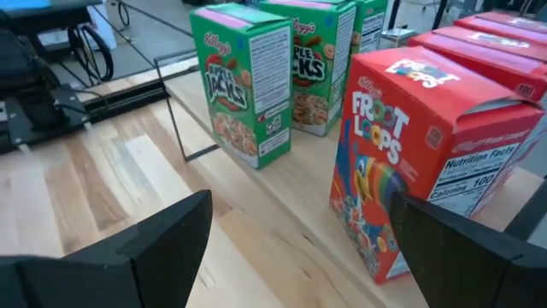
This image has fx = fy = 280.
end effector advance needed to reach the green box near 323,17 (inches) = 6
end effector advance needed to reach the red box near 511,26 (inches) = 4
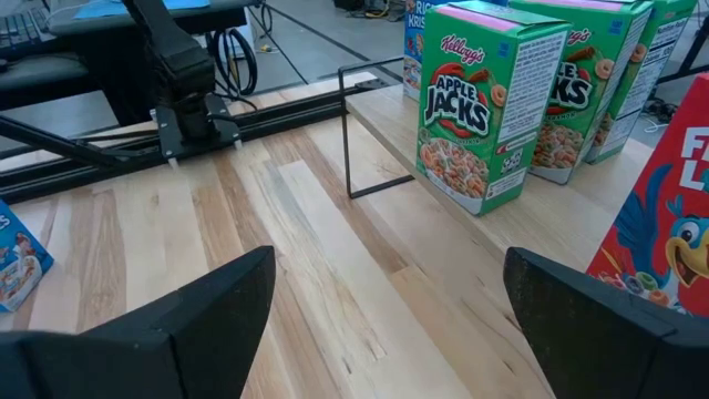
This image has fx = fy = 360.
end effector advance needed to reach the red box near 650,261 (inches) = 2
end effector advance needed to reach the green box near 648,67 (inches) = 7
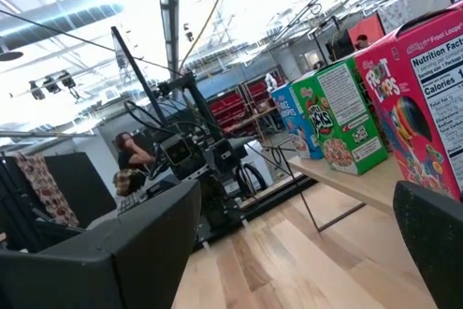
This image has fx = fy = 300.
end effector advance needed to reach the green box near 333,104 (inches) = 8
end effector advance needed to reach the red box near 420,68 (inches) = 3
